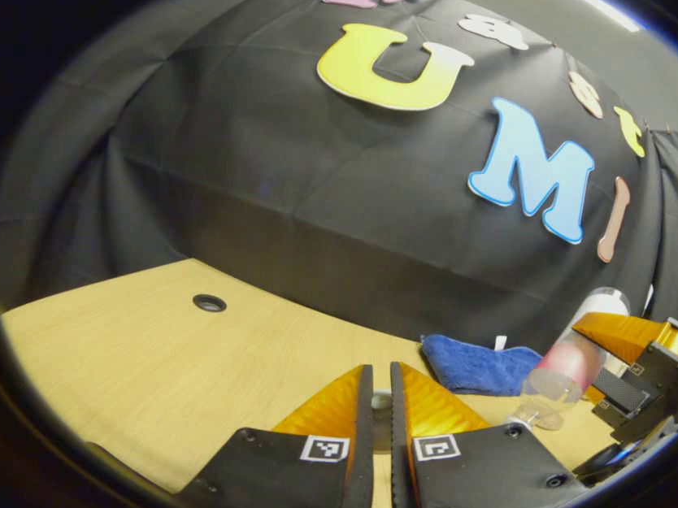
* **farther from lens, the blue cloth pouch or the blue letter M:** the blue letter M
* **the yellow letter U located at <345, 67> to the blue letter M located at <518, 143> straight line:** 45.4 centimeters
